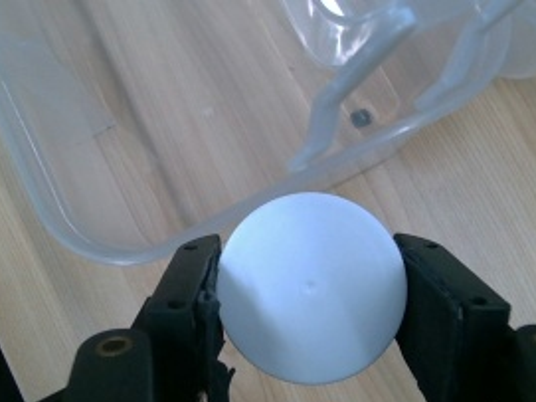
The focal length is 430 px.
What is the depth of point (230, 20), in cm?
26.5
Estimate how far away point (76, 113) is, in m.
0.259
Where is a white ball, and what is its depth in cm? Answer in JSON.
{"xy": [313, 288], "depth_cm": 7.9}
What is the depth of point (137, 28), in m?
0.265
